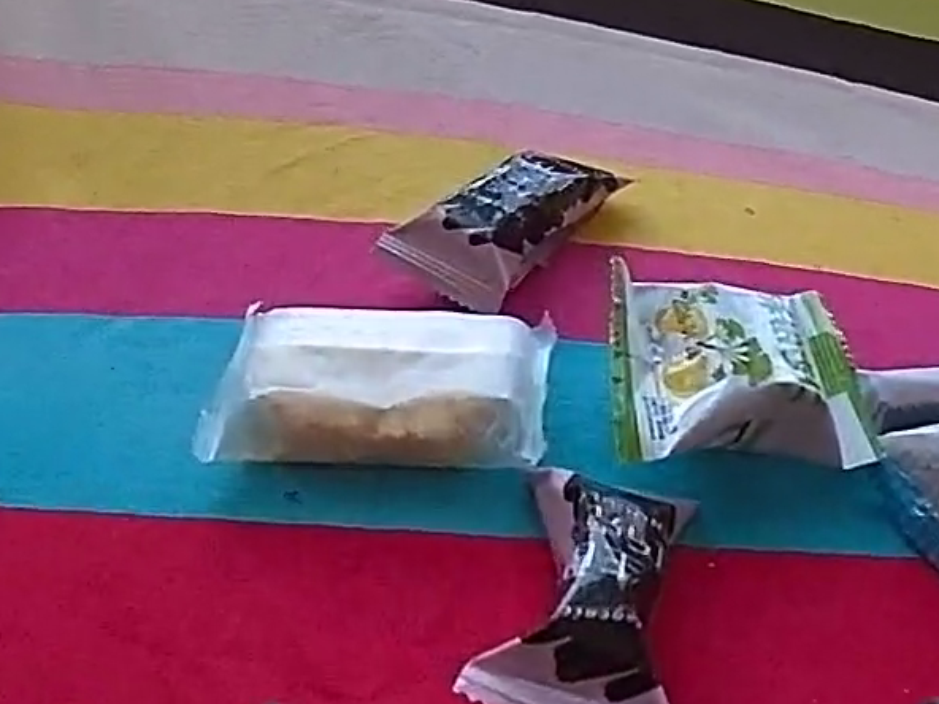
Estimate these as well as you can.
Operator: The pale cake bar doesn't move. Which way, right or left, does the dark cookie pack need to travel in the image to reach it?
Robot: left
Operator: Ignoring horizontal offset, is the dark cookie pack down or up from the pale cake bar in the frame?
Robot: down
